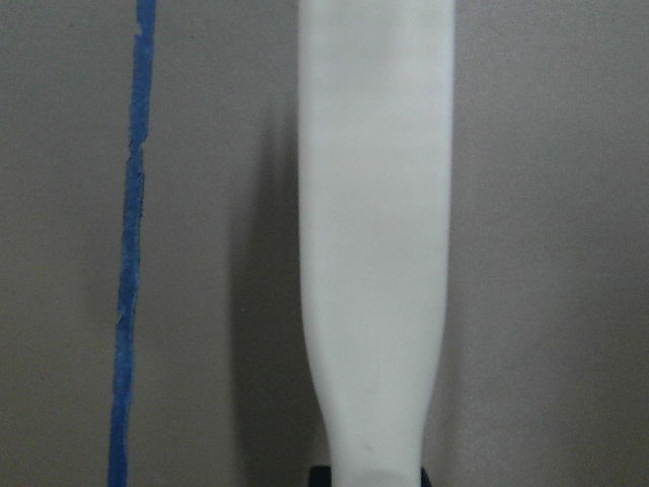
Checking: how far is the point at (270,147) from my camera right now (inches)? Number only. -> 9.3
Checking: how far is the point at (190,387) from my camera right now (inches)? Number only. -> 9.2
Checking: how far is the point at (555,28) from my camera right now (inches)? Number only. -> 9.4
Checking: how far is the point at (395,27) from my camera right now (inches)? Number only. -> 4.4
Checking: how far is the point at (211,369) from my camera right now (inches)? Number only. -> 9.2
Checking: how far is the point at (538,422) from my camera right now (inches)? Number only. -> 9.2
